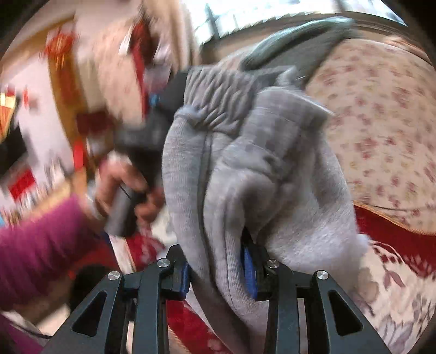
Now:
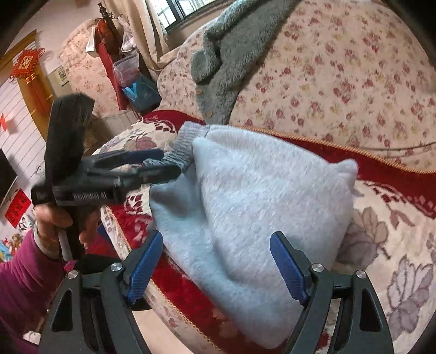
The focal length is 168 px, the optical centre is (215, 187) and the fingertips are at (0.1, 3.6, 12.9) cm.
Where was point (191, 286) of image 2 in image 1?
[193, 316]
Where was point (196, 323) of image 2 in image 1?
[190, 348]
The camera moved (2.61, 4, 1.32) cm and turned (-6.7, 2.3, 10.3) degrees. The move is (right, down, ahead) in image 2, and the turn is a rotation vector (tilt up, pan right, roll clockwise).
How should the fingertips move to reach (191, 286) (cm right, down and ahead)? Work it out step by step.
In image 1: (193, 316)
Lens distortion: too large to triangulate
Estimated depth ≈ 22.7 cm
Right of the camera ≈ -3.6 cm
Down from the camera ≈ 15.4 cm
Offset = (right, down, depth) − fingertips = (-3.6, 15.4, 22.7) − (0.1, 3.6, 12.9) = (-3.7, 11.8, 9.8) cm
Between the fingers? no
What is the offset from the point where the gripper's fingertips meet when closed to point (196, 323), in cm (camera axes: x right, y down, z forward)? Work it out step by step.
In image 1: (190, 348)
Lens distortion: too large to triangulate
Estimated depth ≈ 18.5 cm
Right of the camera ≈ -2.8 cm
Down from the camera ≈ 20.0 cm
Offset = (right, down, depth) − fingertips = (-2.8, 20.0, 18.5) − (0.1, 3.6, 12.9) = (-2.9, 16.4, 5.6) cm
Between the fingers? no
